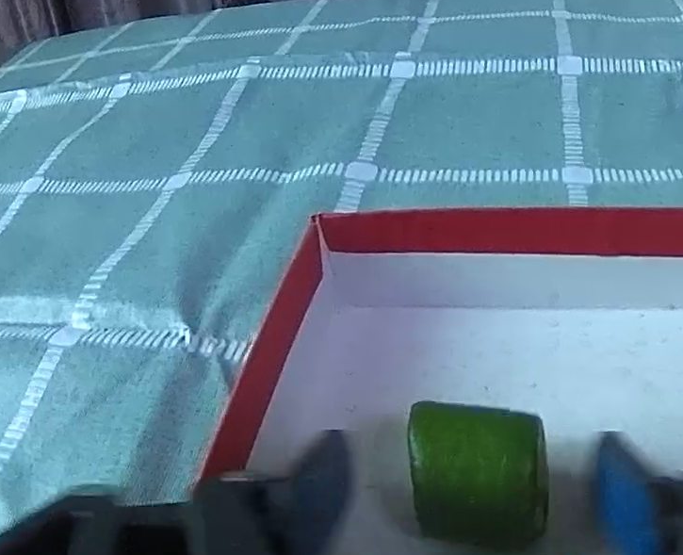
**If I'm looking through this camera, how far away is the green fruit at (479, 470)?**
14.4cm.

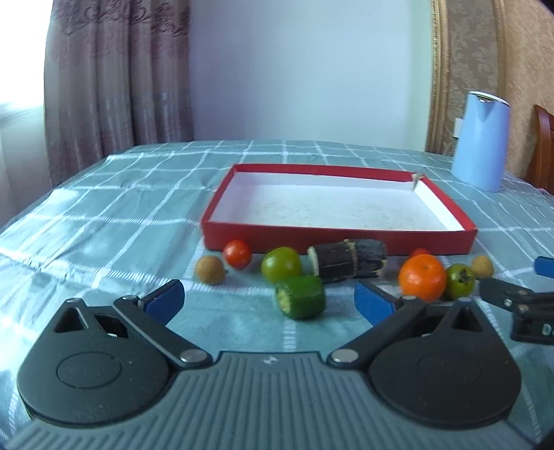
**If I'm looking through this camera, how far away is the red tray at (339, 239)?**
23.9cm.

